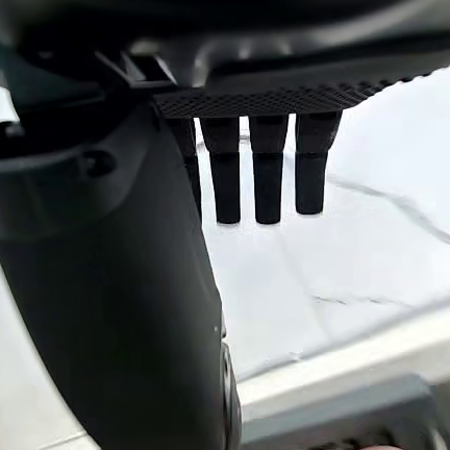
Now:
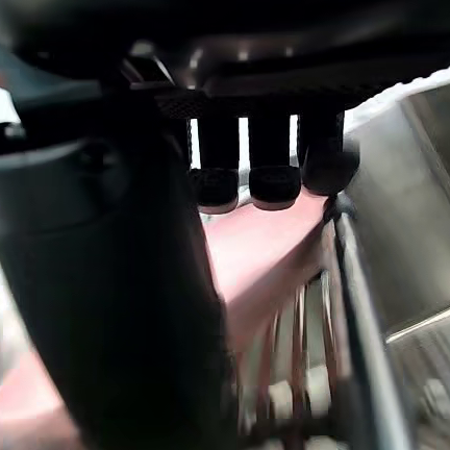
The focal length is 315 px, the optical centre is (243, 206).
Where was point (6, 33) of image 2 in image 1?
on the gripper
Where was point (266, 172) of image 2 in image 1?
moved
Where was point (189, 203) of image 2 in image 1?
on the gripper
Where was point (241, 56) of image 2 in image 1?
on the gripper
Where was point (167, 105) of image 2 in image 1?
on the gripper
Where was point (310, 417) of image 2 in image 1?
out of view
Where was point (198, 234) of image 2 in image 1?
on the gripper
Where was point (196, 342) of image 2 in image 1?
on the gripper
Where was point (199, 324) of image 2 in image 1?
on the gripper
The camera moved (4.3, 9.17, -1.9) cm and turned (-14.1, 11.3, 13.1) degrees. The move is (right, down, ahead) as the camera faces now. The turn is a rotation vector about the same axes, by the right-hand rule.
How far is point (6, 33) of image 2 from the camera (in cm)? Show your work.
Match in image 1: it moves with the camera, so can't triangulate
Estimated depth ≈ 4.6 cm
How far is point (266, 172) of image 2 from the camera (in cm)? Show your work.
Match in image 1: it moved, so can't triangulate
Estimated depth ≈ 13.0 cm
